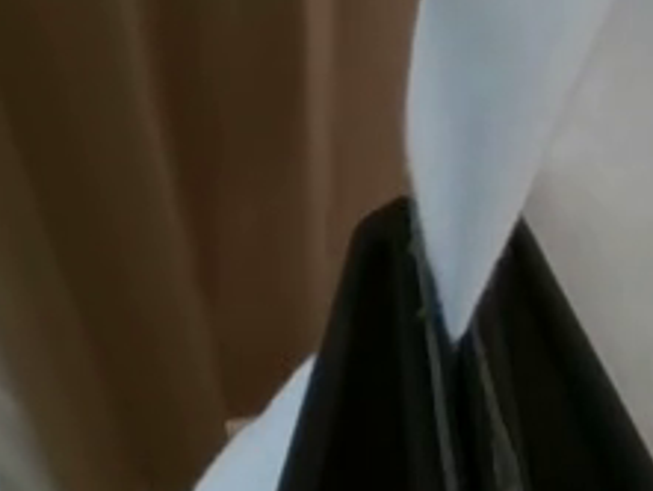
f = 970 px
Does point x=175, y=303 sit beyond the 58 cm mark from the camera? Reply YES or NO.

YES.

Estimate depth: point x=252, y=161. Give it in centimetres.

100.4

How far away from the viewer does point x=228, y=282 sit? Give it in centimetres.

113.2

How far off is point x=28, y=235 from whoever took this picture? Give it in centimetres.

83.6

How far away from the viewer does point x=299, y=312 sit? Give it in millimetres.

1218

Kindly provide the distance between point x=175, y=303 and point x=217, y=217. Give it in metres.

0.130

